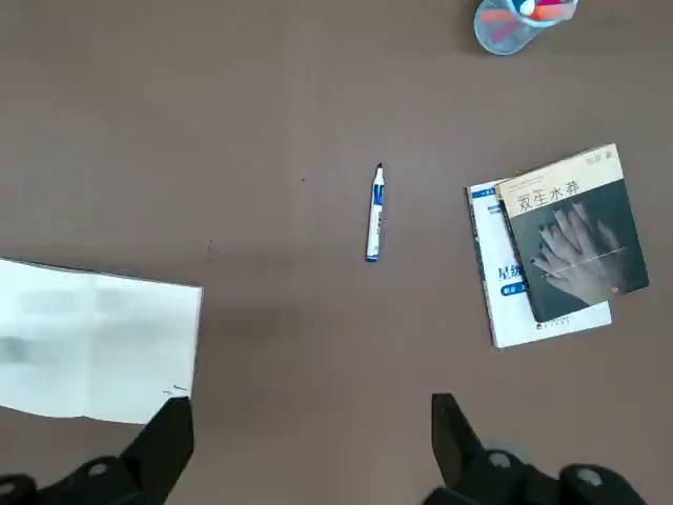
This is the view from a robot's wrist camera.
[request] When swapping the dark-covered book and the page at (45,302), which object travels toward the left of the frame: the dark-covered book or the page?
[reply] The dark-covered book.
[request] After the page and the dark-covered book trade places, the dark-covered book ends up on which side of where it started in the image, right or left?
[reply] Left.
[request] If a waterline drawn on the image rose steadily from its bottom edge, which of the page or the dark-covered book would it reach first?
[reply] The page.
